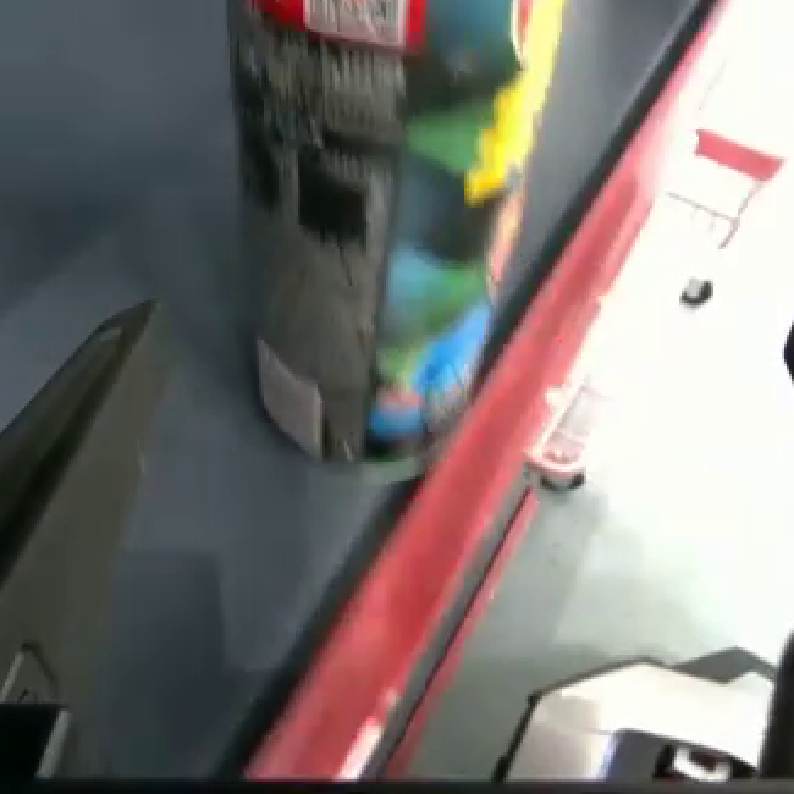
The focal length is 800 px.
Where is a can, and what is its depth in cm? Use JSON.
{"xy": [394, 8], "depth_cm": 12.5}
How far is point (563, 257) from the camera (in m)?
0.297
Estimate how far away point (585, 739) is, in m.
0.904
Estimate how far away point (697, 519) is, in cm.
134.1
